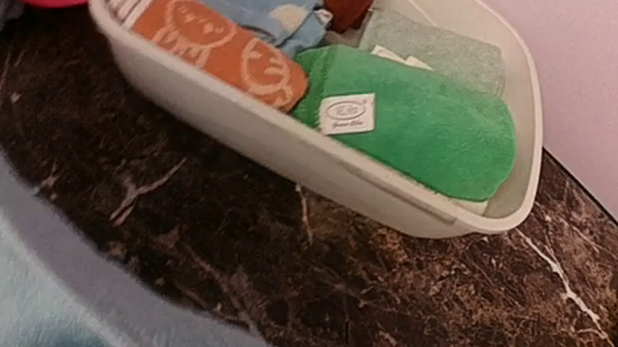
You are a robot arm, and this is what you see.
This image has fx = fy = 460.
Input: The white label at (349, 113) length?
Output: 36 millimeters or so.
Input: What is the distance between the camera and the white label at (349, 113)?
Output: Somewhere near 298 millimeters.
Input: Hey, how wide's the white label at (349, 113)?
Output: It measures about 24 millimeters.
